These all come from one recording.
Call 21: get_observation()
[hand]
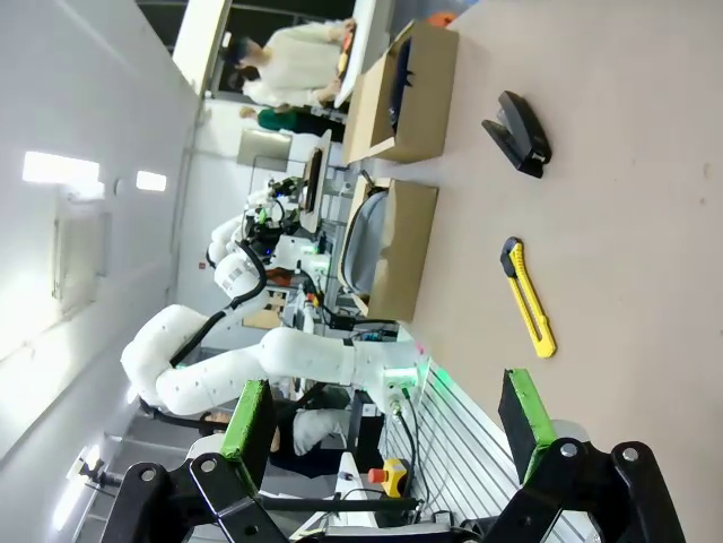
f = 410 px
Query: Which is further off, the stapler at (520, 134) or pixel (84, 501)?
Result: pixel (84, 501)
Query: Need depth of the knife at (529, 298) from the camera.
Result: 15.6 inches
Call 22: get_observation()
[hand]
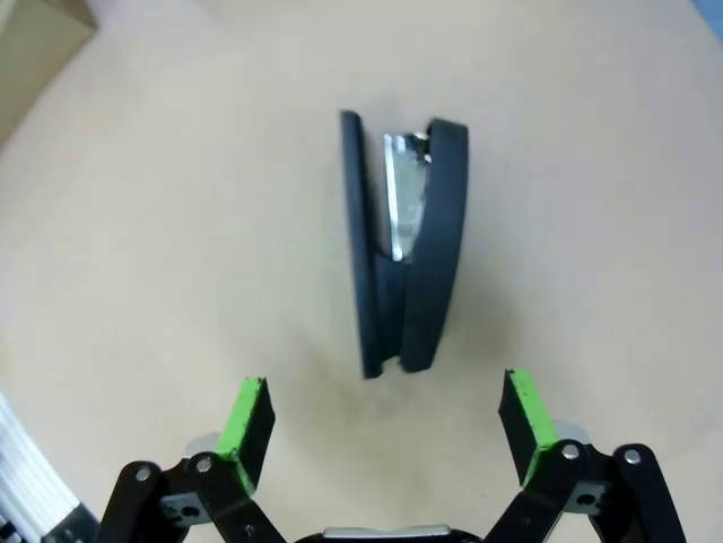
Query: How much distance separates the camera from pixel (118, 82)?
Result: 8.1 inches
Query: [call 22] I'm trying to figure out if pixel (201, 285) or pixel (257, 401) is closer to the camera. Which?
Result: pixel (257, 401)
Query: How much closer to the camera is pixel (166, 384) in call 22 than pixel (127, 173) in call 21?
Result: 132.4 inches
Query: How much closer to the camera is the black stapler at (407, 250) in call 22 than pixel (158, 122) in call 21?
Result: 161.4 inches
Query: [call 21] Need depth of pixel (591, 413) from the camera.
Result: 11.8 inches
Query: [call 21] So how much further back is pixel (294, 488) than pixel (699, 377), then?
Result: 131.5 inches
